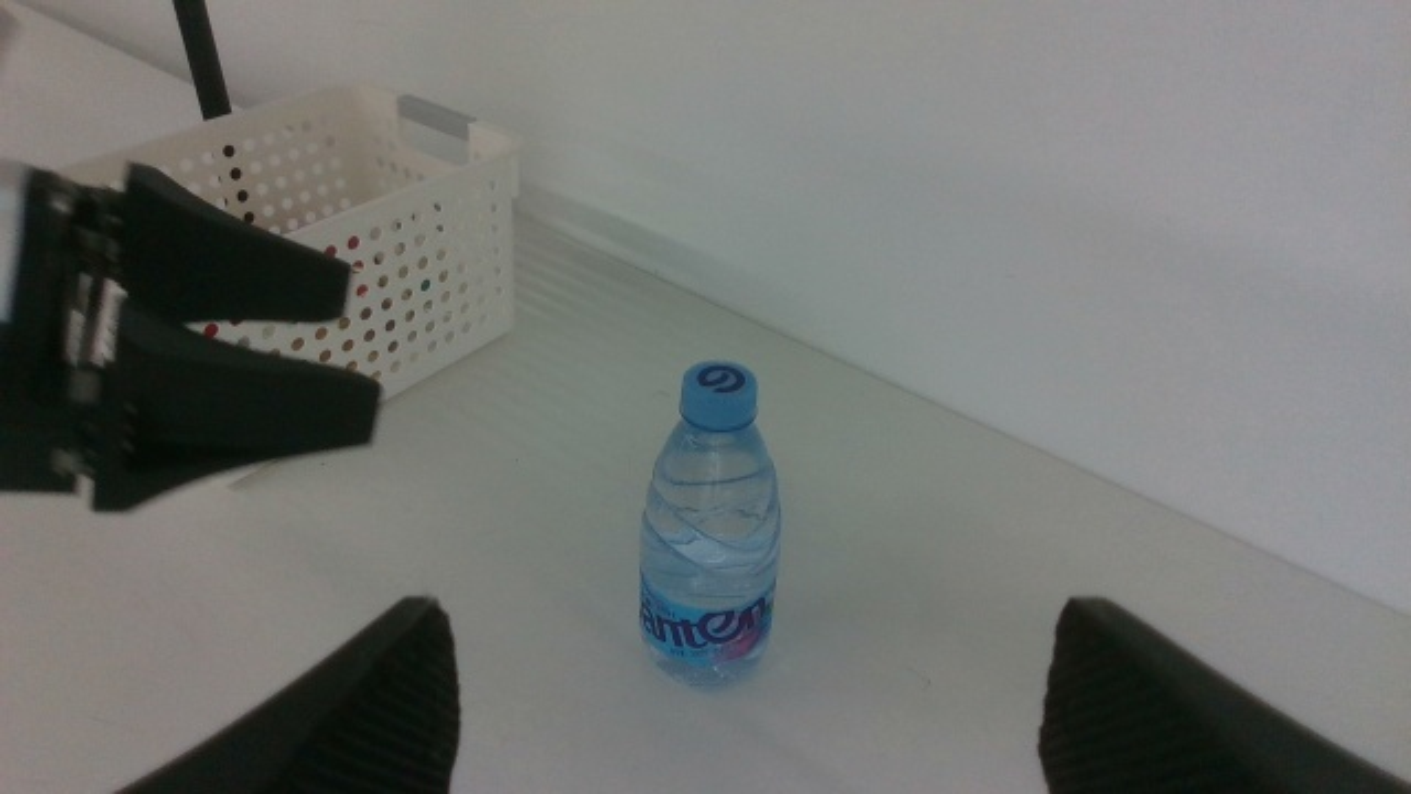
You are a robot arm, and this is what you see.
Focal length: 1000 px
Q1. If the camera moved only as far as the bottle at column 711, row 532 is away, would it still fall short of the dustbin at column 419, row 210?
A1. Yes

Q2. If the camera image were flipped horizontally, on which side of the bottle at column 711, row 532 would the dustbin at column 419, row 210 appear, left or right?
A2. Right

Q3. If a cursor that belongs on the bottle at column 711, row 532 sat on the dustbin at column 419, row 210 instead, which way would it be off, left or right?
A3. Left

